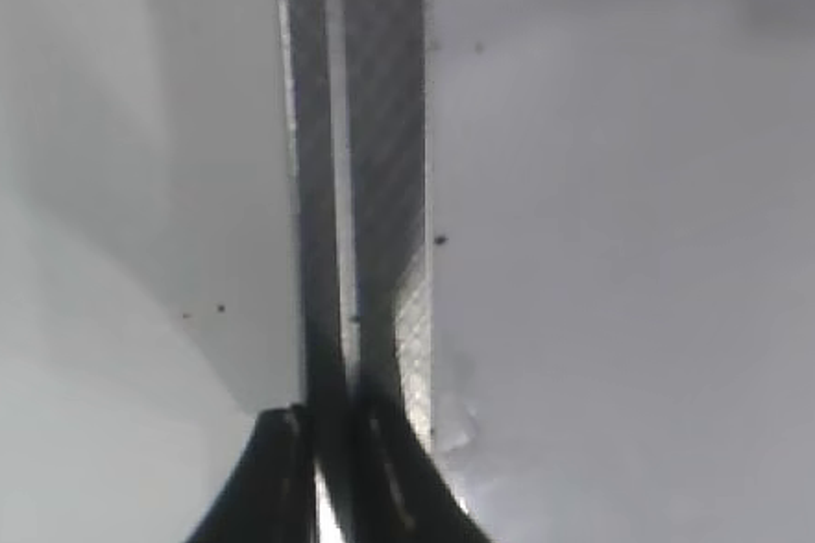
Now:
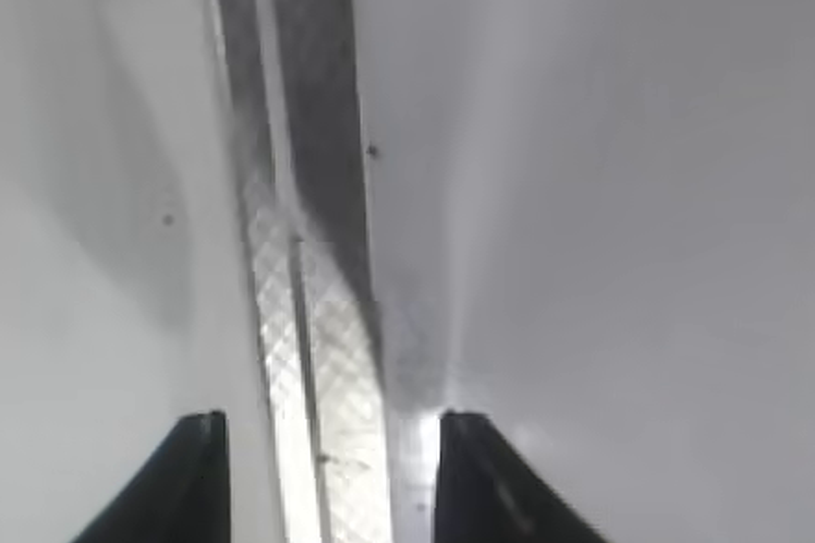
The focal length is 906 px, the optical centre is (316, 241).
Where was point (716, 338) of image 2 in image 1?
[766, 420]
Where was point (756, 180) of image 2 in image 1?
[812, 253]
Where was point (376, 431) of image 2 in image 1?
hidden
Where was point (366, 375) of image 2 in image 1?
hidden
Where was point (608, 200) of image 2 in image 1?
[655, 272]
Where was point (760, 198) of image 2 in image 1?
out of view
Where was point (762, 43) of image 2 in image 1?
out of view
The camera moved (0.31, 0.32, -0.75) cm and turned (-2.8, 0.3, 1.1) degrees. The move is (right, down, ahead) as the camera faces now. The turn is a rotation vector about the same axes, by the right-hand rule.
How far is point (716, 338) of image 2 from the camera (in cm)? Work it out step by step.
In image 1: (766, 420)
Lens distortion: small
With the camera's turn undone = (766, 420) rotated by (2.8, -0.3, -1.1) degrees = (759, 366)
Parallax in x = 759 − 716 = 43 px
Pixels from centre = 759 − 316 = 443 px
Depth = (focal length × move right − pixels from centre × move ahead) ÷ parallax = (906 × 0.31 − 443 × (-0.75)) ÷ 43 = (280.86 − (-332.25)) ÷ 43 = 613.11 ÷ 43 = 14.3 cm
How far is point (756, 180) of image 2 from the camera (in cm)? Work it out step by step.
In image 1: (812, 253)
Lens distortion: small
With the camera's turn undone = (812, 253) rotated by (2.8, -0.3, -1.1) degrees = (806, 199)
Parallax in x = 806 − 756 = 50 px
Pixels from centre = 806 − 316 = 490 px
Depth = (focal length × move right − pixels from centre × move ahead) ÷ parallax = (906 × 0.31 − 490 × (-0.75)) ÷ 50 = (280.86 − (-367.5)) ÷ 50 = 648.36 ÷ 50 = 13.0 cm
